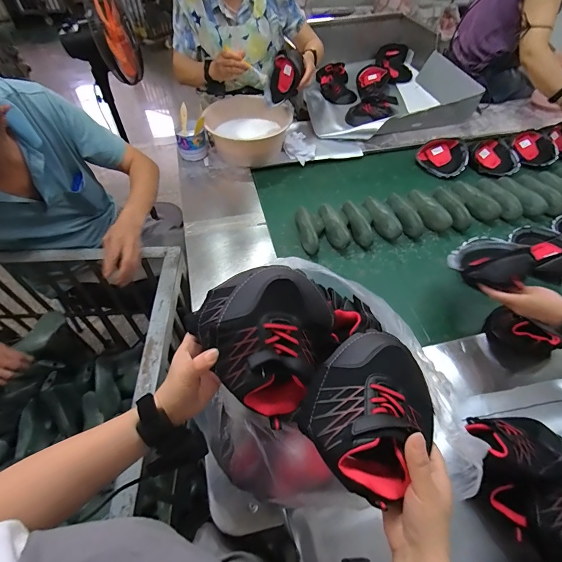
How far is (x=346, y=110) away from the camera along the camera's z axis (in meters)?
1.405

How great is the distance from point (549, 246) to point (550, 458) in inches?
27.14

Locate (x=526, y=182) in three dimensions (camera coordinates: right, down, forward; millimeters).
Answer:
(851, -342, 1147)

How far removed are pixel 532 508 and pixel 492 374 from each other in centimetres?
28.4

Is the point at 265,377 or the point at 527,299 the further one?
the point at 527,299

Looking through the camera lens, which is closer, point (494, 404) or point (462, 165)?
point (494, 404)

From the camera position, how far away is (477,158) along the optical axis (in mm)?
1240

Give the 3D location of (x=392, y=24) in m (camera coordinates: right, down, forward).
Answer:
(0.569, -1.305, 1.685)

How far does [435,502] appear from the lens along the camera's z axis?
1.023 ft

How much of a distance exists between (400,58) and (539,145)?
847mm

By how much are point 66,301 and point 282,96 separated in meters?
0.952

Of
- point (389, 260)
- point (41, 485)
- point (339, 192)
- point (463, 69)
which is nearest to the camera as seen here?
point (41, 485)

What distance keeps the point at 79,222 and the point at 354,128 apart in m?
1.015

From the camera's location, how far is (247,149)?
3.896ft

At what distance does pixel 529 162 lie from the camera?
1249 mm

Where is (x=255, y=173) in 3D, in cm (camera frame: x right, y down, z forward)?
(-9.1, -38.7, 119.6)

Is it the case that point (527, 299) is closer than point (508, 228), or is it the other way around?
point (527, 299)

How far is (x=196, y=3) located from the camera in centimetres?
109.7

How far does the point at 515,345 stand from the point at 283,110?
108.4 cm

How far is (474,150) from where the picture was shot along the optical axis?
121.1cm

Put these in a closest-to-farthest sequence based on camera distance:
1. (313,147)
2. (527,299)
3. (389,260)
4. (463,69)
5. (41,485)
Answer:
1. (41,485)
2. (527,299)
3. (389,260)
4. (313,147)
5. (463,69)

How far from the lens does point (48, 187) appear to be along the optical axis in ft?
2.579

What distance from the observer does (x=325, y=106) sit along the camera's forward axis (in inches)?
55.44
